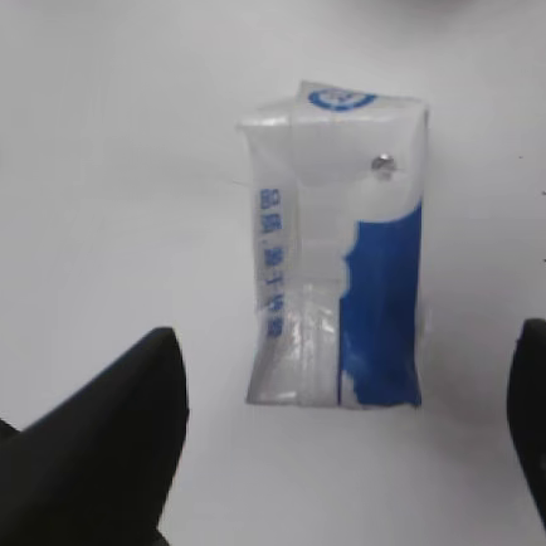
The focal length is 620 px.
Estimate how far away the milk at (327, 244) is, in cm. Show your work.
Actual size ≈ 3.3 cm
Endpoints: (254, 243), (421, 247)
Size in pixels = √((421 − 254)² + (247 − 243)²) = 167 px
Depth = focal length × actual size / size in pixels = 620 × 3.3 / 167 = 12.3 cm
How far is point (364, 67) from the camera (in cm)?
20.2
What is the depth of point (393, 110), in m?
0.111
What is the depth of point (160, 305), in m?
0.220
